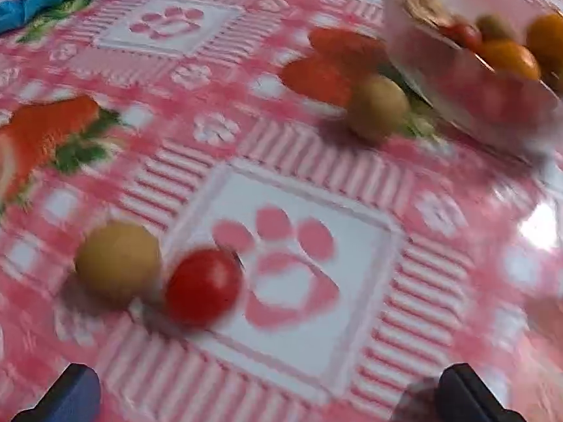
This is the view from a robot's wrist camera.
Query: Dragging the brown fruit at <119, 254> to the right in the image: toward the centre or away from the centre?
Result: Toward the centre
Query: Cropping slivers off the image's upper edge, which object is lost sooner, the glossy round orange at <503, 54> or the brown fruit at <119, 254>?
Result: The glossy round orange
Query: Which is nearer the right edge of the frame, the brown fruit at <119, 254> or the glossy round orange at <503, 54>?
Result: The glossy round orange
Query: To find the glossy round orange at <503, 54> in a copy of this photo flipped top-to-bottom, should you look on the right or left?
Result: Right
